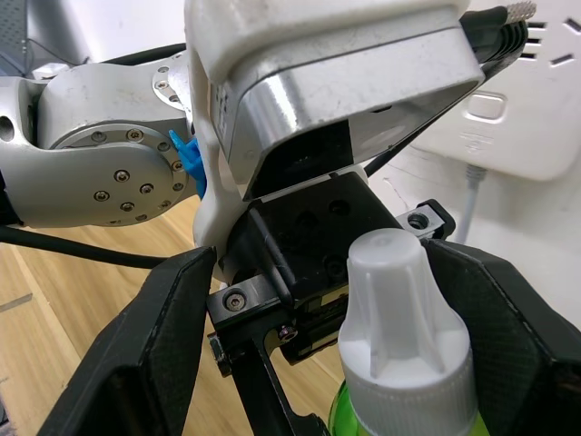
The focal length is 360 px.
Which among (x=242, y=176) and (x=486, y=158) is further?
(x=486, y=158)

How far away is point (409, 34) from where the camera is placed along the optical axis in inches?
2.54

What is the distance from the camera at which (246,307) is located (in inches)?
3.79

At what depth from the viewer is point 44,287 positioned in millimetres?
341

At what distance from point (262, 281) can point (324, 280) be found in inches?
0.71

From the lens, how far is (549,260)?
0.789 ft

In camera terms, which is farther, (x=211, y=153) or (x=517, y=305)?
(x=211, y=153)

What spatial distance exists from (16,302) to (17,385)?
0.09 m

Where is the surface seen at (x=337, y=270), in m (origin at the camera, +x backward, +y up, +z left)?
(-0.097, -0.014, -0.013)

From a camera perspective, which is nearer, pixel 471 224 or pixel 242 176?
pixel 242 176

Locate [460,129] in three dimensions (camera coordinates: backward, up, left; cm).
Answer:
(-21.6, 5.3, -10.3)

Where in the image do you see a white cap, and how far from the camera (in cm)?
(398, 308), 6.8 cm

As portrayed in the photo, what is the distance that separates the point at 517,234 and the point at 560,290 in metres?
0.05

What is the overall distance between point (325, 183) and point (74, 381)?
7.9 centimetres

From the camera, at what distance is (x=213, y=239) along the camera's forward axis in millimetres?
122

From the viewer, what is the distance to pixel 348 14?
0.06 metres

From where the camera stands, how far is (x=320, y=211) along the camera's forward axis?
0.11 m

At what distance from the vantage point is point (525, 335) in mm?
61
